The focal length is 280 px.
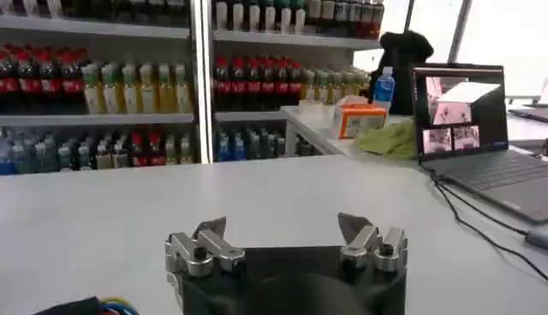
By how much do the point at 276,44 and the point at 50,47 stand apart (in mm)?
1106

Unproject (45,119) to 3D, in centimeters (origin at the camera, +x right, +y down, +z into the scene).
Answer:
(-93.3, -17.4, 112.9)

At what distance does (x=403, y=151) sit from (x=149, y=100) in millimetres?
1056

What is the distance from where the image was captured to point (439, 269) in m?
0.361

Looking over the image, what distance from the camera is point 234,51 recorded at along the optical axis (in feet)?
5.104

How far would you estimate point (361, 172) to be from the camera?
636 millimetres

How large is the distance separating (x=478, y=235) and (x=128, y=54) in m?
1.633

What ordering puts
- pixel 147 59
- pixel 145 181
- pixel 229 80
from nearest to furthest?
pixel 145 181, pixel 229 80, pixel 147 59

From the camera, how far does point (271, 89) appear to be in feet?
4.524

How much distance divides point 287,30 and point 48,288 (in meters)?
1.321

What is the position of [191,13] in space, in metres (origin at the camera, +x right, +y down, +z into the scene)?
(-0.325, -0.563, 1.062)

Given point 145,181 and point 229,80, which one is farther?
point 229,80

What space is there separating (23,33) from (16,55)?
11.38 inches

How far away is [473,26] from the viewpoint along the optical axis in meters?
2.279

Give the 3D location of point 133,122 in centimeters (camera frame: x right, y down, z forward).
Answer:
(-63.0, -17.4, 123.1)

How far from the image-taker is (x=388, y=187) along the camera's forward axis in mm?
573

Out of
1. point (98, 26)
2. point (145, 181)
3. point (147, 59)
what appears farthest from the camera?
point (147, 59)

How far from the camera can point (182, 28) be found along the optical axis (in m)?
1.195

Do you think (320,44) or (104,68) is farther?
(320,44)

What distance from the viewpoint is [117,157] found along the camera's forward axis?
1.264 meters

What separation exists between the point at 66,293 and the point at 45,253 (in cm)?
8.4

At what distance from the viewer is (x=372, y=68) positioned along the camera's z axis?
1611 mm
